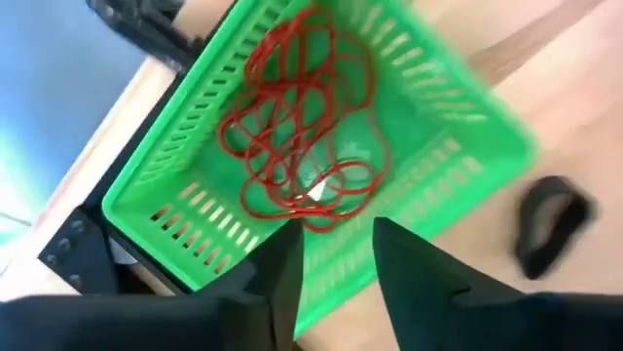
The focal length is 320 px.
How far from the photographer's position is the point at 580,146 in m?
0.15

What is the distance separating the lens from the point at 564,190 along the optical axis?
0.510ft

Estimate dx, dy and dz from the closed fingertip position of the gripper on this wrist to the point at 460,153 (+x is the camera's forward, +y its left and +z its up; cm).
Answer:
(3.1, -5.6, 3.0)

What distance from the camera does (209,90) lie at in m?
0.13

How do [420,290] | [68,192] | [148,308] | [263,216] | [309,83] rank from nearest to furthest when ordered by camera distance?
[148,308] → [420,290] → [309,83] → [263,216] → [68,192]

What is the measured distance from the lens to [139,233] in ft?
0.49

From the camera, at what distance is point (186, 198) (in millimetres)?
180

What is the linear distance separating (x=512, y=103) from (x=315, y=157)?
0.337ft

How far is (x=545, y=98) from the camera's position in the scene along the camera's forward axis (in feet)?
0.49

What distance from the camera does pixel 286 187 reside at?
0.616ft

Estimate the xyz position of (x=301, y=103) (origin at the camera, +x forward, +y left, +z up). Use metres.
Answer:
(0.167, 0.006, 0.039)

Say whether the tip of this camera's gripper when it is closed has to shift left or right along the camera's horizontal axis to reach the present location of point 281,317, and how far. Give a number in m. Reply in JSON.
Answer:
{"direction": "left", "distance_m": 0.017}

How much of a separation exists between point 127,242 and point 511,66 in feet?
0.78

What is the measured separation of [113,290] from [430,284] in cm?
22.4

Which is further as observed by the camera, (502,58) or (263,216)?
(263,216)

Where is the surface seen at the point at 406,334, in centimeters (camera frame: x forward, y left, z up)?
(7.9, -2.3, -3.9)

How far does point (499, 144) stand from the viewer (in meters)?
0.12

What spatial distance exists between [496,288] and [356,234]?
11.2cm

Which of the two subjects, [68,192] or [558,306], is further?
[68,192]

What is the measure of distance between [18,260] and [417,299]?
0.32m

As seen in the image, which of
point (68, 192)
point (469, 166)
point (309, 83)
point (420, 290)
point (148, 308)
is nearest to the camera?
point (148, 308)

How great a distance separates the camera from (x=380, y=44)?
140 millimetres

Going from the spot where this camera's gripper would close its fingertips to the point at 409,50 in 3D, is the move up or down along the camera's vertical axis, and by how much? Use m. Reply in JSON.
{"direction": "up", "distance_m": 0.067}

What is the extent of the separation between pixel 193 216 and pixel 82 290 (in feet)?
0.38

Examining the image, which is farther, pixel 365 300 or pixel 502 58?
pixel 365 300

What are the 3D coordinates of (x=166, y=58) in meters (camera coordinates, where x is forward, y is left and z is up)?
(0.140, 0.065, 0.054)

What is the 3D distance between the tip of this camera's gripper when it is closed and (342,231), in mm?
78
